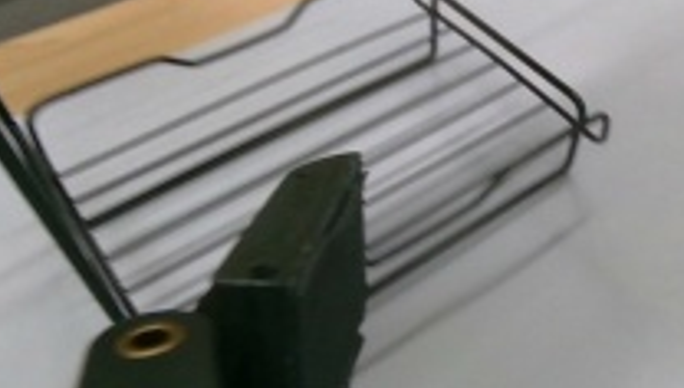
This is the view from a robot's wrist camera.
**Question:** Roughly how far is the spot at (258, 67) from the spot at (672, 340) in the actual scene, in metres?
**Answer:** 0.26 meters

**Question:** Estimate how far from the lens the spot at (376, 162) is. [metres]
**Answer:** 0.35 meters

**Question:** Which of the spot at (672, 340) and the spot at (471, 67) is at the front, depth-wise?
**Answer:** the spot at (672, 340)

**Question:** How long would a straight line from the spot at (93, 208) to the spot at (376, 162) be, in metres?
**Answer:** 0.13 meters

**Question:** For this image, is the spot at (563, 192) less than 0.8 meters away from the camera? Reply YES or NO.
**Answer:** YES

